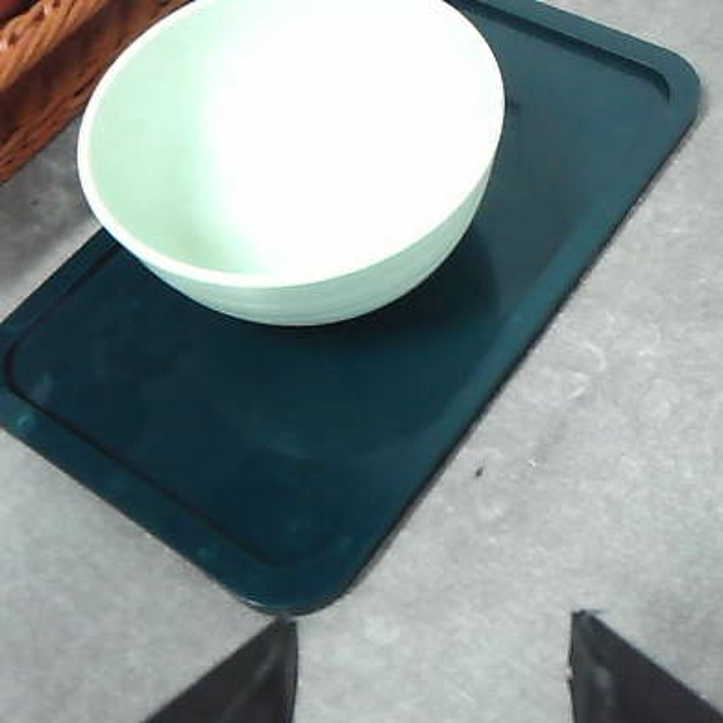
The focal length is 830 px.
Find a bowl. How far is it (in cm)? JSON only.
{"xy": [289, 156], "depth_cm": 31.6}
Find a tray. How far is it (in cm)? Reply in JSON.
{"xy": [272, 452], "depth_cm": 27.5}
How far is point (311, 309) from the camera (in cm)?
24.6
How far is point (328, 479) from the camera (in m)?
0.269
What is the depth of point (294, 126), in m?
0.315
